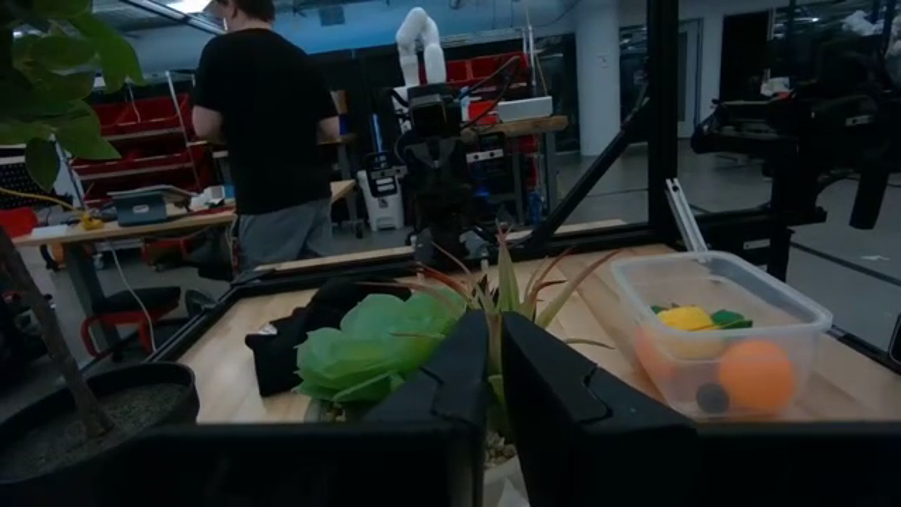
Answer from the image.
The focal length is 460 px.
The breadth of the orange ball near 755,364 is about 5.7 centimetres.
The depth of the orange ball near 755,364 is 32.2 centimetres.
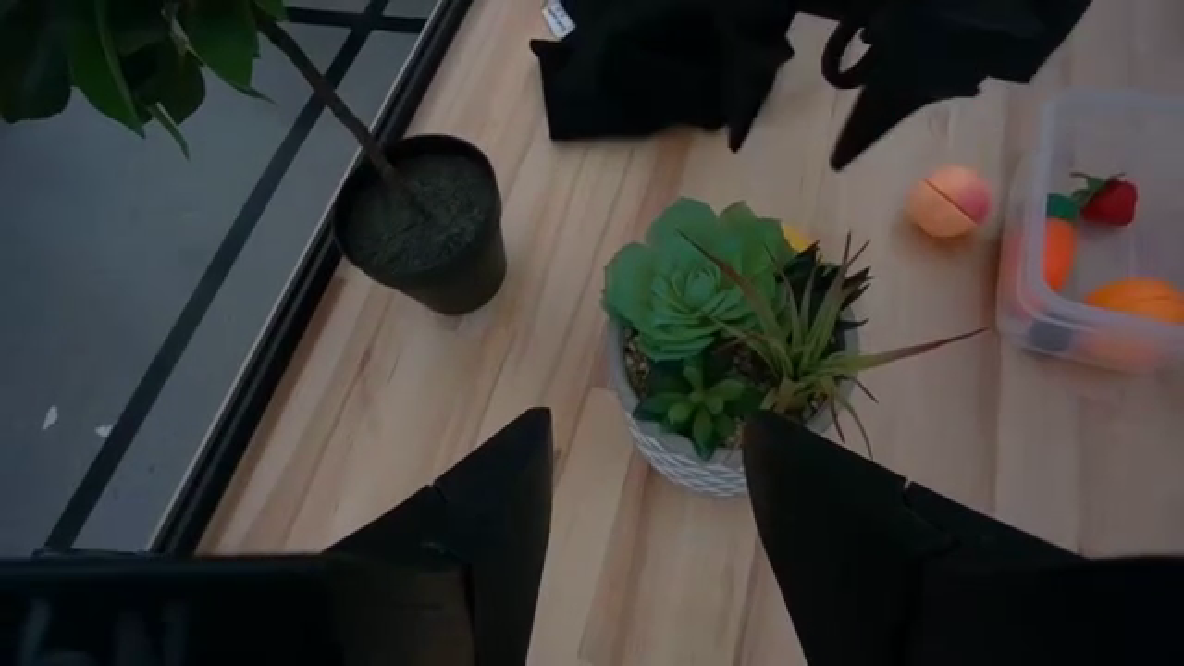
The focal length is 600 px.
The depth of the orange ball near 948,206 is 42.5 centimetres.
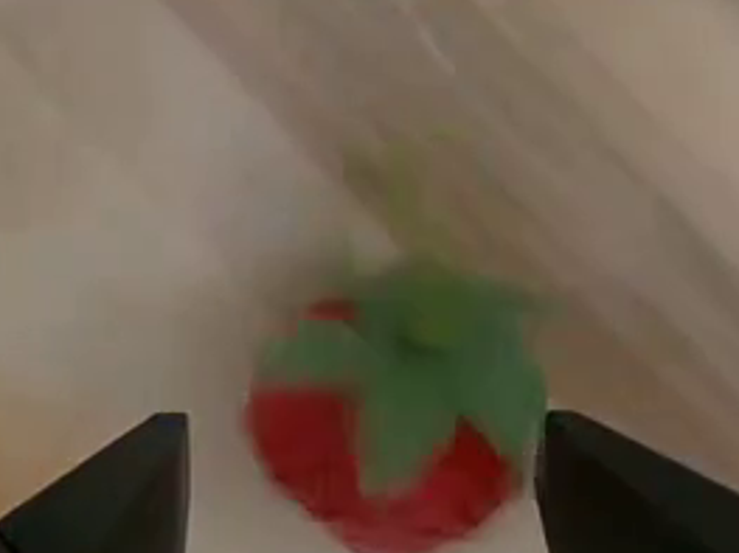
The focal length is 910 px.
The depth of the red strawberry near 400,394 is 11.0 centimetres.
